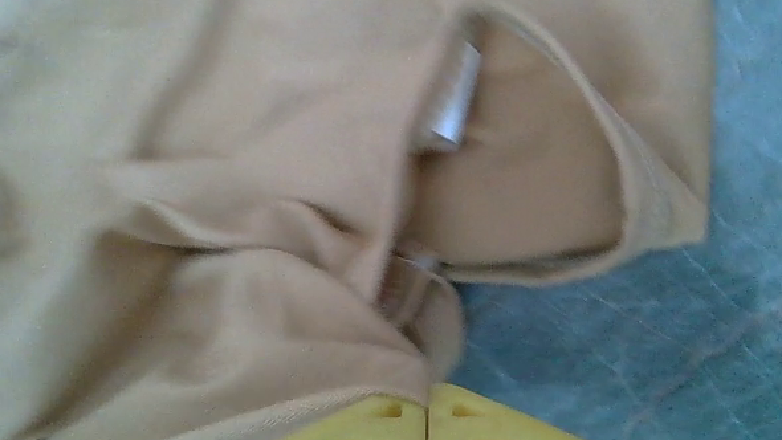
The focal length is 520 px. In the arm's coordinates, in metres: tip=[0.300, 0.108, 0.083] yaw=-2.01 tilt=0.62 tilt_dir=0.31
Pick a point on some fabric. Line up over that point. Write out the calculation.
Fabric: at (236, 237)
Spot straight below the gripper: (532, 329)
Offset right in the image ≈ -0.084 m
Offset up in the image ≈ 0.028 m
Image right, in the arm's axes = (cos(yaw), sin(yaw)) = (cos(-2.01), sin(-2.01)) = (-0.425, -0.905)
Image up, in the arm's axes = (-sin(yaw), cos(yaw)) = (0.905, -0.425)
Move = offset right × image right + offset up × image up = -0.084 × (-0.425, -0.905) + 0.028 × (0.905, -0.425) = (0.061, 0.064) m
New position = tip + move = (0.300, 0.108) + (0.061, 0.064) = (0.361, 0.172) m
Length of the move = √(0.061² + 0.064²) = 0.088 m
Lined up before the move (within 0.02 m)? 0.088 ≥ 0.02, so no
